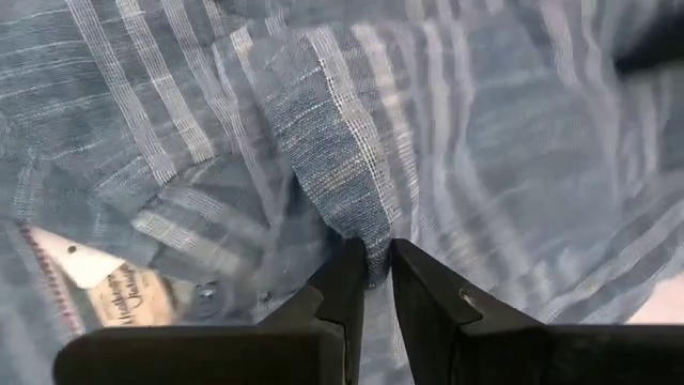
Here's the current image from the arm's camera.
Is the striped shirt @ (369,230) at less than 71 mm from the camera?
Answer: no
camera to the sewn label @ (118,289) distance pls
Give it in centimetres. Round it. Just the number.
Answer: 14
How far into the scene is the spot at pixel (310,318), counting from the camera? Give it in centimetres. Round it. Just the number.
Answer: 6
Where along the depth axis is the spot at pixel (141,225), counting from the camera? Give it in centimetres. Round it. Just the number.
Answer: 14
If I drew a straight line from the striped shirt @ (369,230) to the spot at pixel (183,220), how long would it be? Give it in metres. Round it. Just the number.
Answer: 0.08
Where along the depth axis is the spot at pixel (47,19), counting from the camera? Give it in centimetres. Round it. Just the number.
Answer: 13
